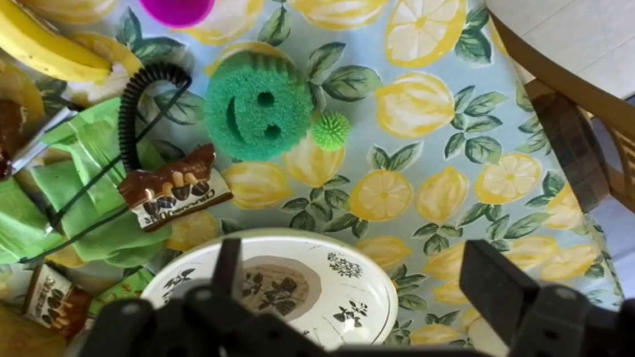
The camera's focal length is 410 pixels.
The distance from the camera to the small bright green spiky ball is 39 cm.
The real width of the small bright green spiky ball is roughly 4 cm.
Measured across, the round green smiley sponge comes to 10 cm.
The straight-line distance between the round green smiley sponge located at (256, 107) and the small bright green spiky ball located at (331, 132) is 8 cm.
